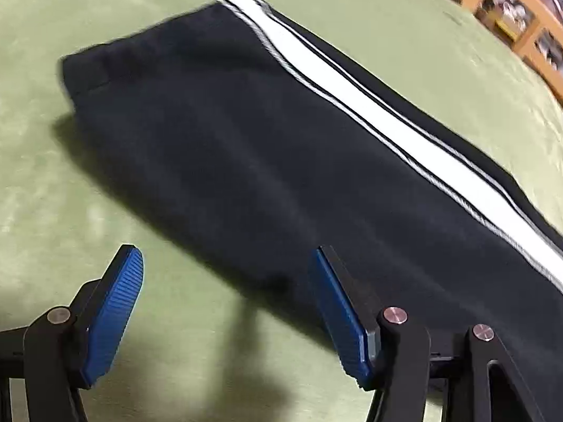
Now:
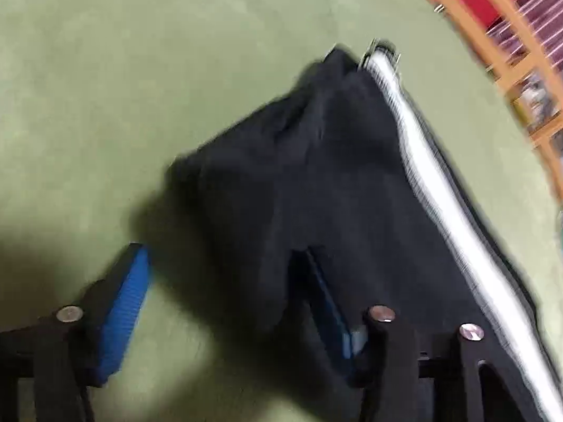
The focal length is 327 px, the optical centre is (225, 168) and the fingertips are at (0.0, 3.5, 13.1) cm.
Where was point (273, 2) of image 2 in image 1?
out of view
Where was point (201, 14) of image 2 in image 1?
[107, 13]
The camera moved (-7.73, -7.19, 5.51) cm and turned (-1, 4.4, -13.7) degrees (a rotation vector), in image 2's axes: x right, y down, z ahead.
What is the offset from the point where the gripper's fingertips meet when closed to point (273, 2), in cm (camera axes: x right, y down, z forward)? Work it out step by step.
Same point in image 1: out of view, so can't triangulate
Depth by eye ≈ 26.7 cm
Right of the camera ≈ 4.3 cm
Down from the camera ≈ -15.0 cm
Offset = (right, down, depth) - fingertips = (4.3, -15.0, 26.7) - (0.0, 3.5, 13.1) = (4.3, -18.5, 13.6) cm
Would closing now pinch that exact spot? no
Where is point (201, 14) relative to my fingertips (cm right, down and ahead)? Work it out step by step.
Same point in image 1: (107, 13)
Lens distortion: too large to triangulate
Depth by eye ≈ 20.4 cm
Right of the camera ≈ -1.6 cm
Down from the camera ≈ -10.4 cm
Offset = (right, down, depth) - fingertips = (-1.6, -10.4, 20.4) - (0.0, 3.5, 13.1) = (-1.6, -13.9, 7.3) cm
Would closing now pinch that exact spot? no
